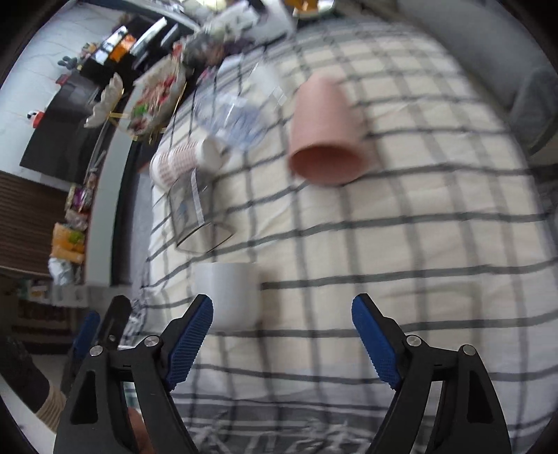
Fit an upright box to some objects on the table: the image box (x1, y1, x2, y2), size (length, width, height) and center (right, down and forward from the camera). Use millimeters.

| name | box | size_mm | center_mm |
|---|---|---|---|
| pink cup | [288, 74, 371, 185] | [105, 68, 68] | [44, -100, 192] |

